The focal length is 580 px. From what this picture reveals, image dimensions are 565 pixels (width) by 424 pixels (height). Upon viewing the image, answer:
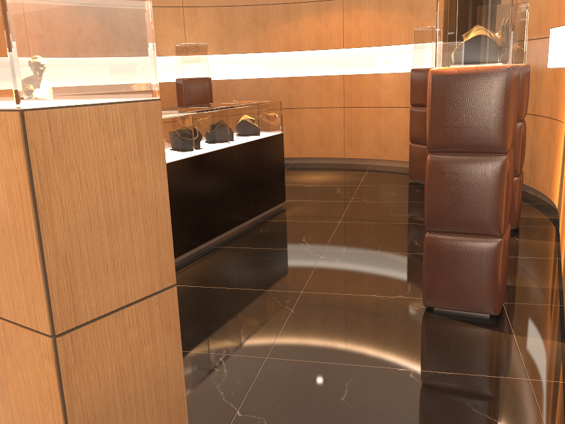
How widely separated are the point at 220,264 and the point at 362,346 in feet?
6.02

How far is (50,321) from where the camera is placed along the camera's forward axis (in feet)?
4.34

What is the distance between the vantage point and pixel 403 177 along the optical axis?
836 cm

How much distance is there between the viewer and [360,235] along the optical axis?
18.0ft

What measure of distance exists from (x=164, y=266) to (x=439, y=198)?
229 centimetres

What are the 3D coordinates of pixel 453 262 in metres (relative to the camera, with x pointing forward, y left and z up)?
(3.54, -1.03, -0.31)

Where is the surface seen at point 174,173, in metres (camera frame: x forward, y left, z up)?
(4.73, 0.88, 0.31)

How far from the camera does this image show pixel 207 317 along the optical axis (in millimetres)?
3734

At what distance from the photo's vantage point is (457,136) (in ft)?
11.1

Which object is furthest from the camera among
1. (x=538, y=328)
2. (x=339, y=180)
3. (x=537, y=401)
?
(x=339, y=180)

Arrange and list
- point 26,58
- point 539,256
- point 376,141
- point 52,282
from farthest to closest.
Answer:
1. point 376,141
2. point 539,256
3. point 52,282
4. point 26,58

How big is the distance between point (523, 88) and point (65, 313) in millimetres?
4728

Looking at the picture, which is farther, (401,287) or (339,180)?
(339,180)

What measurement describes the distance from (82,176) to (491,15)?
2.64m

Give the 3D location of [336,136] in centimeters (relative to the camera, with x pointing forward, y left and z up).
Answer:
(971, -90, 125)

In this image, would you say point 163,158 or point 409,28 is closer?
point 163,158

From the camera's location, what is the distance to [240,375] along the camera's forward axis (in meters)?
2.99

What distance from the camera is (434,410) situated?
103 inches

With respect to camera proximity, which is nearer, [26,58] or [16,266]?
[26,58]

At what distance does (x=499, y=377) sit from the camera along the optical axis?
2889mm

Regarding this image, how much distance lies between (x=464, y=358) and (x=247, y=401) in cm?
119

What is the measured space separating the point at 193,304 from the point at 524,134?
10.8 ft

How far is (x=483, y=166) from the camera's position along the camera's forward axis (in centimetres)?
336
